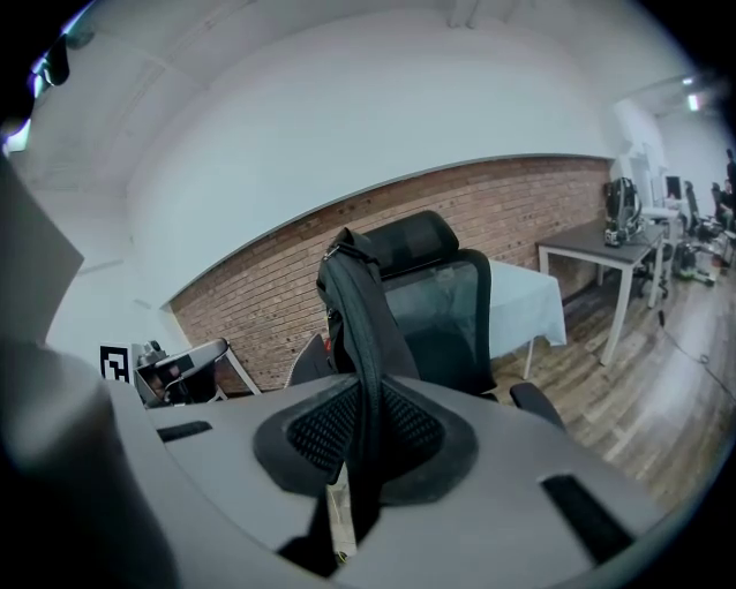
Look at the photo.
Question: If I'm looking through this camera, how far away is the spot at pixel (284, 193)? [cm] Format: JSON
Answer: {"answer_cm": 90.0}

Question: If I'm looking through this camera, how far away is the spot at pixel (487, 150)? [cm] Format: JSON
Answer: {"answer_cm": 75.5}

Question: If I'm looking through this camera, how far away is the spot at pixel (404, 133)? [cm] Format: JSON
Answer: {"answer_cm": 76.6}

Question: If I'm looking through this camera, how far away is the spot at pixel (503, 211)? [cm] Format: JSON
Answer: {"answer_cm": 97.9}

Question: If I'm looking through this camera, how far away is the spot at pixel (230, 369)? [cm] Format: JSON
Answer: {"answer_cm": 156.8}

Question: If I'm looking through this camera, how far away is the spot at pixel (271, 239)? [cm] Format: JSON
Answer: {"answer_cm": 112.1}

